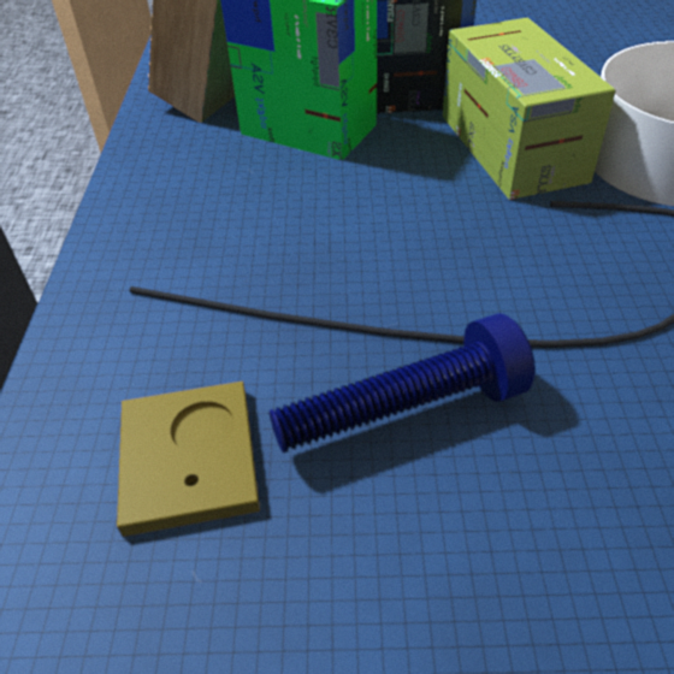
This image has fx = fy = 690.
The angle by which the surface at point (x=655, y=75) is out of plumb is 0°.
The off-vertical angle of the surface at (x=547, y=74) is 90°.
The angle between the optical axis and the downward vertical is 44°.
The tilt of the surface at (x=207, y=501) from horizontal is 0°.
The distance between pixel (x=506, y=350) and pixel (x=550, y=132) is 17 centimetres.
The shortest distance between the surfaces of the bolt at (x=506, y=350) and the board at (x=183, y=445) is 1 centimetre.
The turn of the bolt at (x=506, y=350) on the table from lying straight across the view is 21°.
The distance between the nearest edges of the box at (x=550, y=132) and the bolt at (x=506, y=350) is 13 centimetres.
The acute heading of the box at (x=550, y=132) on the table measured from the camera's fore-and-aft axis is 14°.
